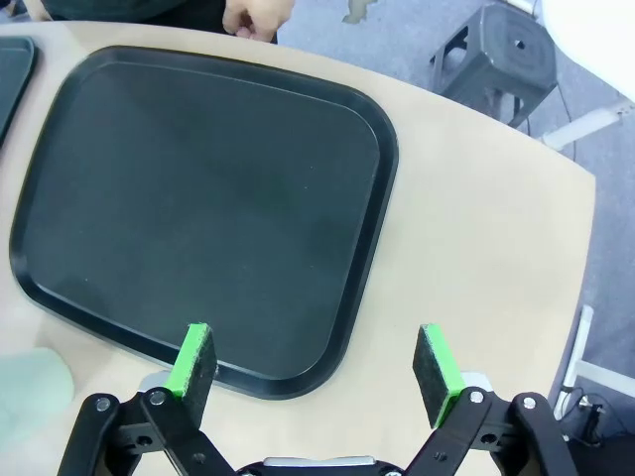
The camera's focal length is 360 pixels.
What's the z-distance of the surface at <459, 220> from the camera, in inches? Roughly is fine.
12 in
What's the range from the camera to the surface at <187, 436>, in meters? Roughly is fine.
0.08 m
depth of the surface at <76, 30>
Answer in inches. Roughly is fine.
11 in
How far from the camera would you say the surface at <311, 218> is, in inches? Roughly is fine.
11 in
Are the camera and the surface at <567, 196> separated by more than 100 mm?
Yes
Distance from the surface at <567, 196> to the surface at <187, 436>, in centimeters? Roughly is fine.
38 cm
